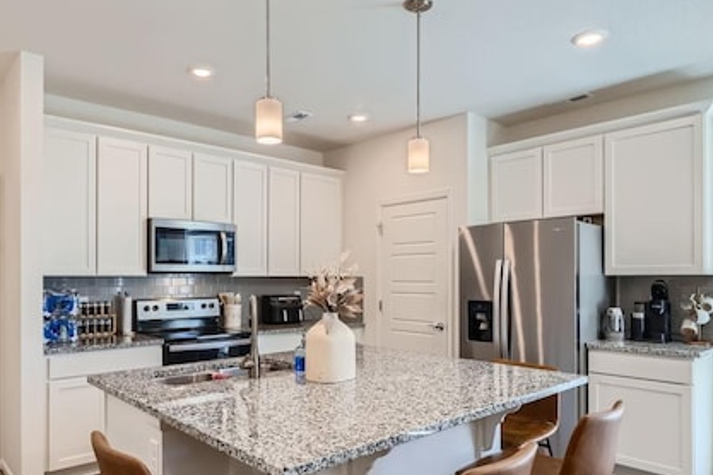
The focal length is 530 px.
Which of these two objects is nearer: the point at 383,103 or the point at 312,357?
the point at 312,357

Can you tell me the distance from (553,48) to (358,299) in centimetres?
203

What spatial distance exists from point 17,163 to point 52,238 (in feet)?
1.90

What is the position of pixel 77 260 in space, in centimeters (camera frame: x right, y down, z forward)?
(-192, 16, 349)

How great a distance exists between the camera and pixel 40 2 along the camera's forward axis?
2.49 metres

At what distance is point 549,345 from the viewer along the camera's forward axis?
3599 millimetres

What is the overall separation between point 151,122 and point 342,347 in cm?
310

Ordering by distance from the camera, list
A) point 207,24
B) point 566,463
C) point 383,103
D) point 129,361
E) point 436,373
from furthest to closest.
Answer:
point 383,103
point 129,361
point 207,24
point 436,373
point 566,463

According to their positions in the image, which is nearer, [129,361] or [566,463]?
[566,463]

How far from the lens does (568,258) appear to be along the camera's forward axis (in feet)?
11.6

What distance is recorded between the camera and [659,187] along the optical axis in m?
3.58

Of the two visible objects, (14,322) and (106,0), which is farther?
(14,322)

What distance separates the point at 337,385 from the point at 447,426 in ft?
1.95

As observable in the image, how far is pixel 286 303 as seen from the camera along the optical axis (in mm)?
4542

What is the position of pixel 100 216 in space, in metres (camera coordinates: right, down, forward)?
(-1.82, -0.15, 3.62)

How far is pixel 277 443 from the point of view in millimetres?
1293

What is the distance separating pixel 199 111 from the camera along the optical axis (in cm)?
419

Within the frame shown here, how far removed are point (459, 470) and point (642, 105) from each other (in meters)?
3.16

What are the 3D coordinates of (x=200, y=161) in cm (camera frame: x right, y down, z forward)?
(-125, -60, 419)

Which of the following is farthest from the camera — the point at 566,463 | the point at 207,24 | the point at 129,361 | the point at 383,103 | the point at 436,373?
the point at 383,103

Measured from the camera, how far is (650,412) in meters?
3.32

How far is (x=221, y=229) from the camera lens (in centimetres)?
420

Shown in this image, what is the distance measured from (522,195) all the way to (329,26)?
217cm
